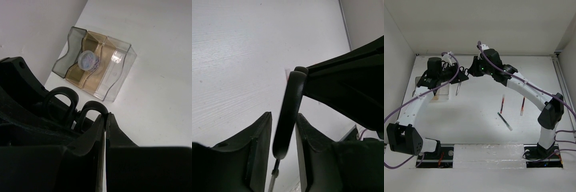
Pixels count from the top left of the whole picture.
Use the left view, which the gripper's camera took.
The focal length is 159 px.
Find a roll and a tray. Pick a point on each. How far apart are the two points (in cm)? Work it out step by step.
Roll: pixel (87, 61), depth ≈ 46.3 cm
Tray: pixel (118, 74), depth ≈ 46.2 cm
Gap across the image ≈ 9.9 cm
Depth gap = 46.3 - 46.2 = 0.1 cm
Distance = sqrt(gap across the image^2 + depth gap^2) = sqrt(9.9^2 + 0.1^2) = 9.9 cm
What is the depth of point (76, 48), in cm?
51.3
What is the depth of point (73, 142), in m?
0.082
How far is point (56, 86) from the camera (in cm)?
58.3
